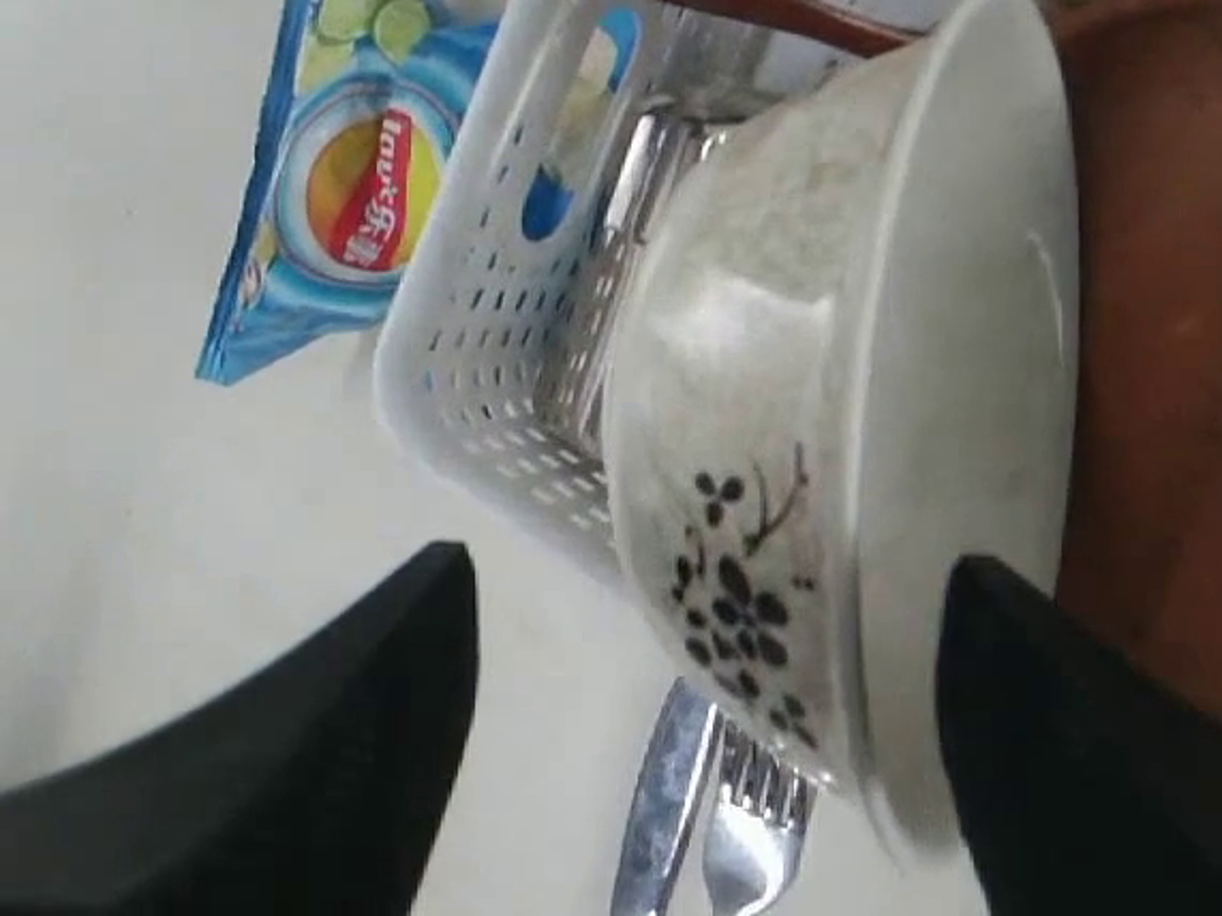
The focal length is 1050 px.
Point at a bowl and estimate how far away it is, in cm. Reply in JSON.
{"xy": [839, 392], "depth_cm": 11.3}
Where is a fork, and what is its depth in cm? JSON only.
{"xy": [758, 829], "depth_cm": 27.8}
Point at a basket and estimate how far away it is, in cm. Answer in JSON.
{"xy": [482, 304], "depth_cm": 23.1}
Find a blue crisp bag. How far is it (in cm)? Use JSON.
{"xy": [377, 65], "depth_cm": 25.4}
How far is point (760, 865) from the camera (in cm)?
27.8
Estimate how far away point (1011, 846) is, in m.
0.10
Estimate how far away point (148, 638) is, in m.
0.37
